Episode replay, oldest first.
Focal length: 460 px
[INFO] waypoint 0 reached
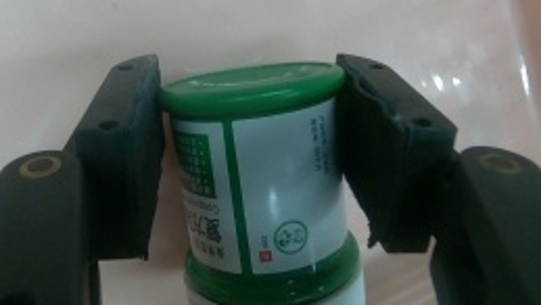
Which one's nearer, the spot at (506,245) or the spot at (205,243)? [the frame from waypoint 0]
the spot at (506,245)
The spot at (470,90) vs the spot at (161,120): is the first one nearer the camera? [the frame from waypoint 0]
no
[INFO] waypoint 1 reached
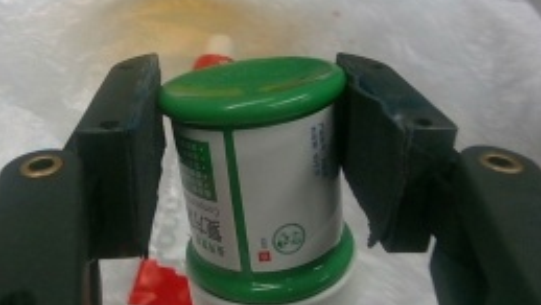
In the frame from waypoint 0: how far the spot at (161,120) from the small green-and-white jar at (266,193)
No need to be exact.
1 inch
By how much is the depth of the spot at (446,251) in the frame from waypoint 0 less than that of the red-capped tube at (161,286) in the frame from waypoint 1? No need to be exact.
3 inches
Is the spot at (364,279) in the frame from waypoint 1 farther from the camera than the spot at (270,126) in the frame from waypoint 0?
yes
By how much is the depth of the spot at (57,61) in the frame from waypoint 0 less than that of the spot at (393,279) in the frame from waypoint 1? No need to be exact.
3 inches
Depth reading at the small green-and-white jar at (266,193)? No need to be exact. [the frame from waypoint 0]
4 inches
